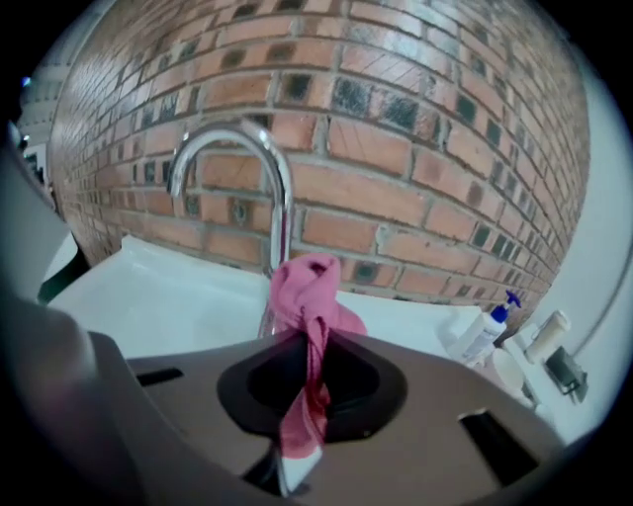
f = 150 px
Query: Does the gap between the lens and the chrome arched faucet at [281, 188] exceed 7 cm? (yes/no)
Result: yes
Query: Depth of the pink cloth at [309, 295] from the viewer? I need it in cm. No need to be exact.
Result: 11 cm
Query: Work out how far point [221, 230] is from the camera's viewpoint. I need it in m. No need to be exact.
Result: 0.23 m
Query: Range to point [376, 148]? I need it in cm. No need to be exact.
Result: 17 cm
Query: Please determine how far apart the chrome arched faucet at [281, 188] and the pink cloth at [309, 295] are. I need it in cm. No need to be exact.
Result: 10 cm
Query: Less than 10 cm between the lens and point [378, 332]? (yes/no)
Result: no
